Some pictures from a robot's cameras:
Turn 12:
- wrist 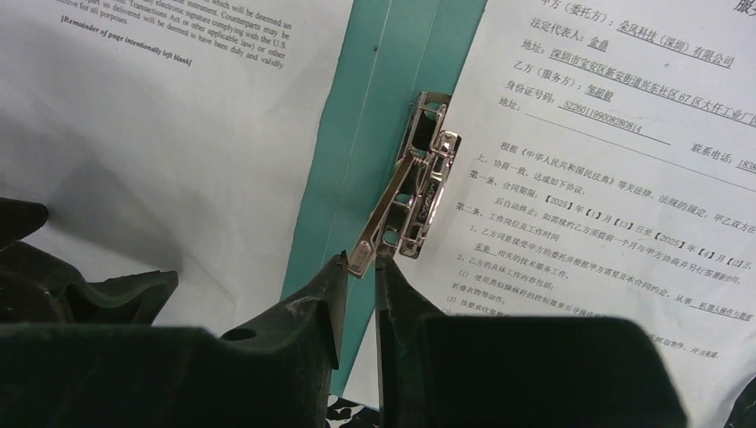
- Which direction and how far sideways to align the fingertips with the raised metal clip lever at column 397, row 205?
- Roughly 1.8 centimeters to the right for the raised metal clip lever at column 397, row 205.
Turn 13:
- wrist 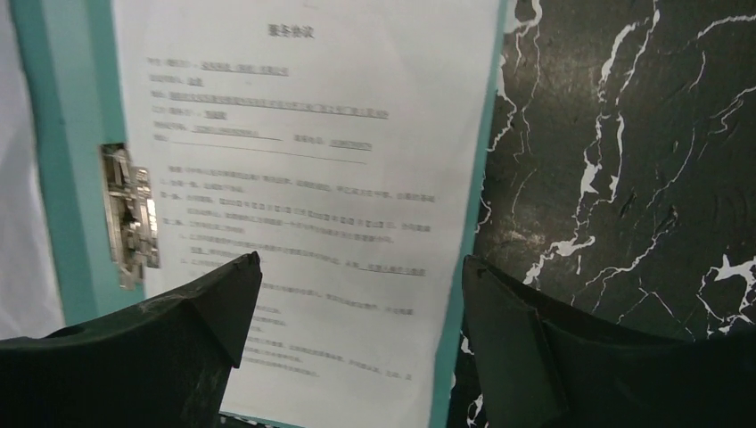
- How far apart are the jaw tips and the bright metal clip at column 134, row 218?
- About 18.8 centimeters from the bright metal clip at column 134, row 218.
